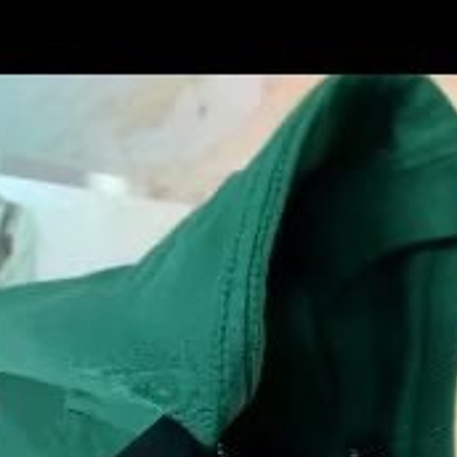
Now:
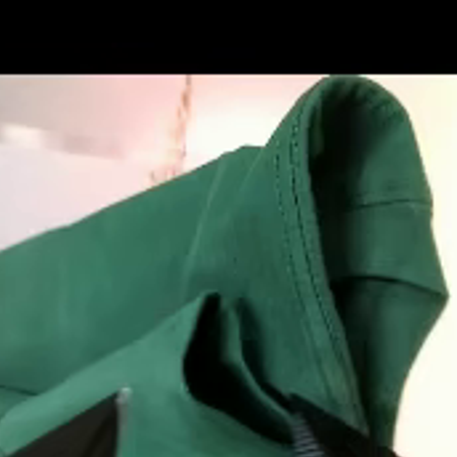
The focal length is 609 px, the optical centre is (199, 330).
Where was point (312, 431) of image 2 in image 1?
on the gripper
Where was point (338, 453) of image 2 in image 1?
on the gripper
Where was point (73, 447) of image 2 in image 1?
on the gripper
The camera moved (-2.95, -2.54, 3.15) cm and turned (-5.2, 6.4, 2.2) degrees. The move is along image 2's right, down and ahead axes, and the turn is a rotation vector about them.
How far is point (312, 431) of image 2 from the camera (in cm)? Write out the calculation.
In image 1: it moves with the camera, so can't triangulate
Estimated depth ≈ 14.8 cm
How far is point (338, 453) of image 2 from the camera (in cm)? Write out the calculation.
In image 1: it moves with the camera, so can't triangulate
Estimated depth ≈ 13.5 cm
